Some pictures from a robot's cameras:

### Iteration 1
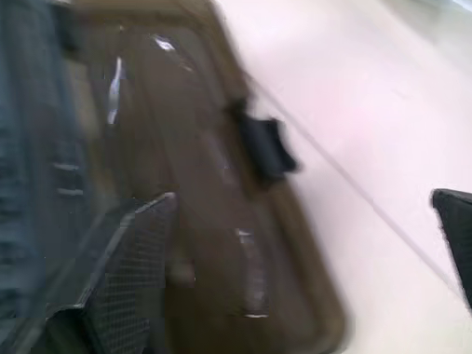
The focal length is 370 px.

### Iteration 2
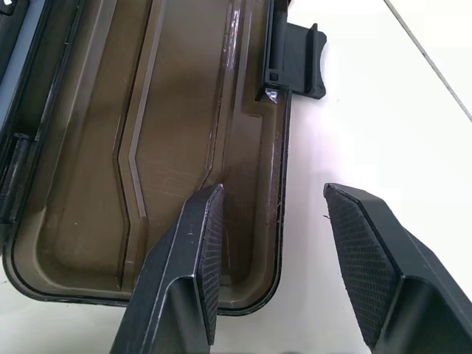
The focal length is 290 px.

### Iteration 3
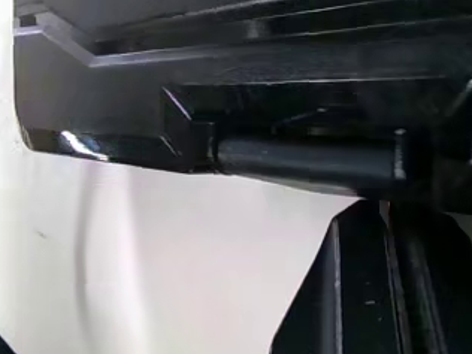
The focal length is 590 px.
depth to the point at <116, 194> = 16.5 centimeters
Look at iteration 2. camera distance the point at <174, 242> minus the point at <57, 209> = -2.6 centimeters
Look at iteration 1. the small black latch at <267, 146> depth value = 20.0 centimeters
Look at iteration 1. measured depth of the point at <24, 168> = 13.9 centimeters
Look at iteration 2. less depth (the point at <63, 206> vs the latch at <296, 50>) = The point at <63, 206>
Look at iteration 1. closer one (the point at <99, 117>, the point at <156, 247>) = The point at <156, 247>
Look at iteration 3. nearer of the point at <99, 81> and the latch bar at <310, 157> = The latch bar at <310, 157>
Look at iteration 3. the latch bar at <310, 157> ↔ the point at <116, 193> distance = 10.3 centimeters
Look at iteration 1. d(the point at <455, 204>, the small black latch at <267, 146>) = 12.1 centimeters
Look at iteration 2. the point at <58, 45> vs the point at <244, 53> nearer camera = The point at <58, 45>
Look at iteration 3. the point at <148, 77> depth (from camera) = 9.4 centimeters
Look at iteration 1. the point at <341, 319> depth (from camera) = 16.3 centimeters
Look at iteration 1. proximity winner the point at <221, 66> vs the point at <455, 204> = The point at <455, 204>
